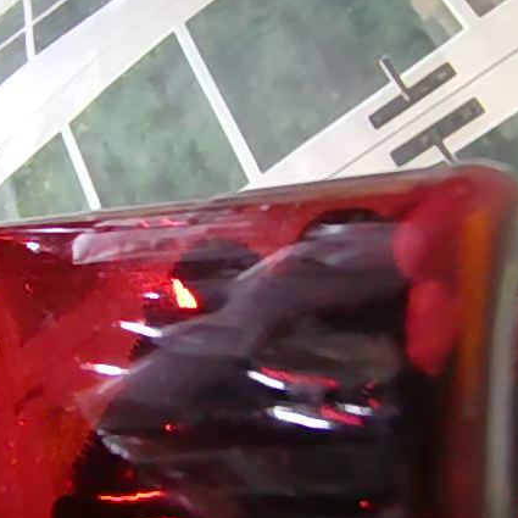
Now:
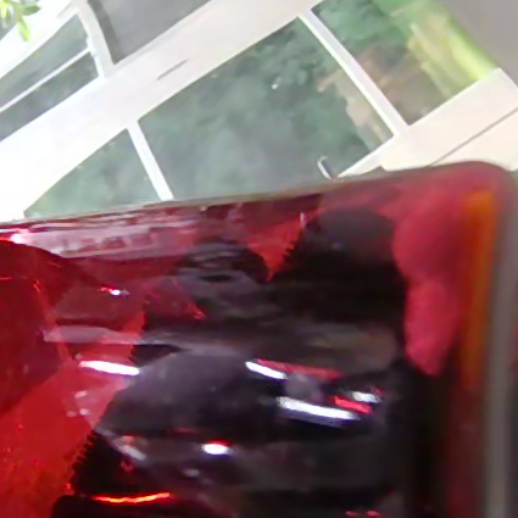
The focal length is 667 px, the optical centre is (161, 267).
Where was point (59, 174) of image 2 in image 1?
[104, 84]
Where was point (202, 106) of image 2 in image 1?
[254, 5]
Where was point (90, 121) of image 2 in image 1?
[135, 25]
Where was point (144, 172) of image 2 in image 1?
[193, 78]
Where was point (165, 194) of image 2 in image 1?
[216, 101]
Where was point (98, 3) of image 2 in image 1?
out of view
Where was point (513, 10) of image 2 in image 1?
out of view
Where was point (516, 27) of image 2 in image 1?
out of view
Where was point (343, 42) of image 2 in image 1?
out of view
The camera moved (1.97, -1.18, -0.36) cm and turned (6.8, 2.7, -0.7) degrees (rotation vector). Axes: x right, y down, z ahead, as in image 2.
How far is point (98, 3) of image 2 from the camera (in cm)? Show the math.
Match in image 1: out of view, so can't triangulate
Estimated depth ≈ 86.1 cm
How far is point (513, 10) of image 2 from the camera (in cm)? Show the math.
Match in image 1: out of view, so can't triangulate
Estimated depth ≈ 42.9 cm
